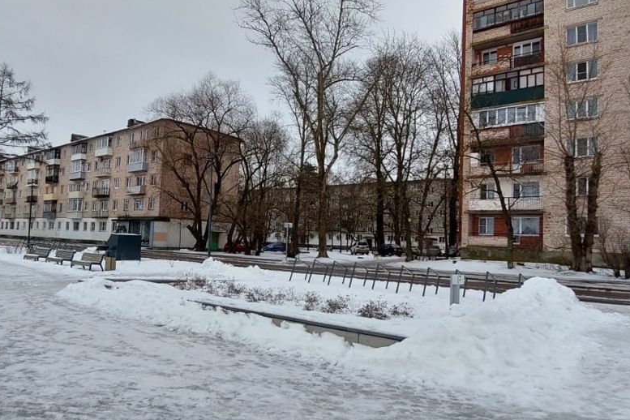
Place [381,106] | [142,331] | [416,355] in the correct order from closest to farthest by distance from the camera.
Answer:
1. [416,355]
2. [142,331]
3. [381,106]

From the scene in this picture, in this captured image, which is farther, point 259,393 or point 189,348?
point 189,348

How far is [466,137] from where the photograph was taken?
37.7 m

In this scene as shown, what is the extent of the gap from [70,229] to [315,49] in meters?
52.5

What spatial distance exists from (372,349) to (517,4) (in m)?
38.6

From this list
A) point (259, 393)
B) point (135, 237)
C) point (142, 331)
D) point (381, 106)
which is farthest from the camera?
point (381, 106)

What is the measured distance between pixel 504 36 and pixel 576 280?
21885 millimetres

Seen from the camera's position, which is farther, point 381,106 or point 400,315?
point 381,106

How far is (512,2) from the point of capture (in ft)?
125

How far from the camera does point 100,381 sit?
527 cm

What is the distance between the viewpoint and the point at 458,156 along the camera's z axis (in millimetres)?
37672

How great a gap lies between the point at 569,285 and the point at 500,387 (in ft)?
56.8

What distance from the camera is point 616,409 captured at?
5.25 metres

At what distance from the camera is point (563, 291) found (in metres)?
12.7

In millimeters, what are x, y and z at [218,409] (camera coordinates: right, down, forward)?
(-950, 1965, 4614)

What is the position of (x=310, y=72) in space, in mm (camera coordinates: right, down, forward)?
(-332, -10177, 35505)

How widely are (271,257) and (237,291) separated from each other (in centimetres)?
2951

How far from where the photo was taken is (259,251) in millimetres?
45411

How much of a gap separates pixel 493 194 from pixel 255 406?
33.9 m

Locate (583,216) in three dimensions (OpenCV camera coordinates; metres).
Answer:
(15.83, 0.37, 29.07)

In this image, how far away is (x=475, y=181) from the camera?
3309 centimetres

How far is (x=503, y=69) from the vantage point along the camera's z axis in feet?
122
